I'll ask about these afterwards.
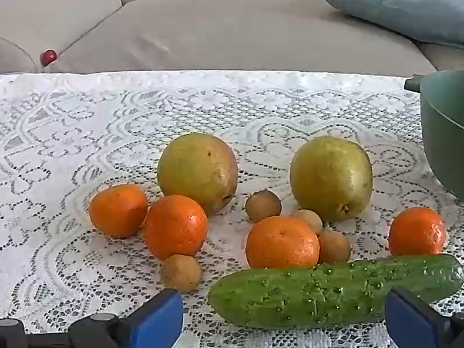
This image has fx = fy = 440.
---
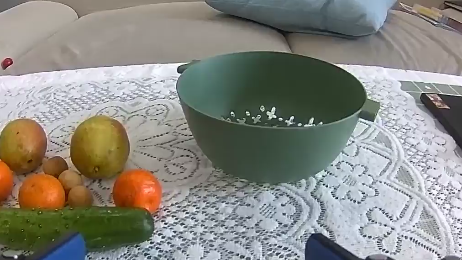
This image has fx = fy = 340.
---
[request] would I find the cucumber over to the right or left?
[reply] left
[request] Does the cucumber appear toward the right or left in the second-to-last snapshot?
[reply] right
